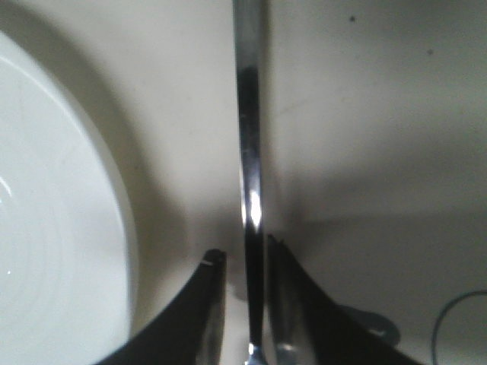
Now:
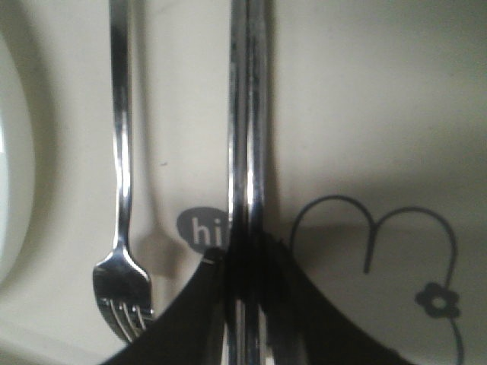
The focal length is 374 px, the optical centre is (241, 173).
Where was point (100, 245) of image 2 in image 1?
hidden
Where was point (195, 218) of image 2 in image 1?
hidden
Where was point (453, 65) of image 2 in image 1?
out of view
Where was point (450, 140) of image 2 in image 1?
out of view
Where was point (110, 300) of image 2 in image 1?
out of view
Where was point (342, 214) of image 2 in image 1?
out of view
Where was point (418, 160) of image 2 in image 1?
out of view
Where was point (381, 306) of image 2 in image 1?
out of view
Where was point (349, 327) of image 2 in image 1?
on the gripper
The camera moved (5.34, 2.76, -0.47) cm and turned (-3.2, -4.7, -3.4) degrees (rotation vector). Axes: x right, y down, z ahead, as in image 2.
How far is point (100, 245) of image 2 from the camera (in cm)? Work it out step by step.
Match in image 1: hidden, so can't triangulate
Estimated depth: about 15.1 cm
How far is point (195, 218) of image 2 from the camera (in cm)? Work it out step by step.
Match in image 1: hidden, so can't triangulate
Estimated depth: about 13.5 cm
